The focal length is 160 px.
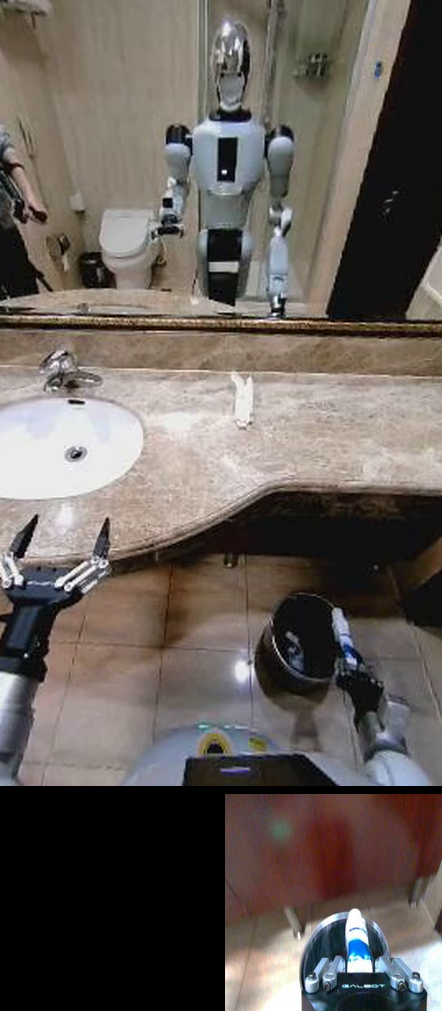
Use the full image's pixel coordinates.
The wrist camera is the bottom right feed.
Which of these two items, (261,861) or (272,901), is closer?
(261,861)

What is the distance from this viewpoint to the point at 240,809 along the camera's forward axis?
0.418 m

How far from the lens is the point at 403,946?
64.6 cm

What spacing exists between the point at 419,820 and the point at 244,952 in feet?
2.757

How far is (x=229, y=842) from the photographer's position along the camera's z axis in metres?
0.460

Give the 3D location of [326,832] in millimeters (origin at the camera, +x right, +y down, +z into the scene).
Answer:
(-19, -155, 470)

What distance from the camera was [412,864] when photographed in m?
0.568

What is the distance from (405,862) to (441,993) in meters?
0.388

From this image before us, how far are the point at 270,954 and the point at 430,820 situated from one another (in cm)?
76.1

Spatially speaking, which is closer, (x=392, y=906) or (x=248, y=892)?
(x=248, y=892)

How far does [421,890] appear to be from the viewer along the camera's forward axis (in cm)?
69.8

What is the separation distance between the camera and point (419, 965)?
590mm

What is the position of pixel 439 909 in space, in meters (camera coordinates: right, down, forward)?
(0.454, 0.021, 0.620)

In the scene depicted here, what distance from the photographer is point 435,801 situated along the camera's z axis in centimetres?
44.7

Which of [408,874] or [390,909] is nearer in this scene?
[408,874]

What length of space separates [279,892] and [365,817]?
345mm

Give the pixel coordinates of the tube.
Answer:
[356, 938]

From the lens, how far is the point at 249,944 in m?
0.792
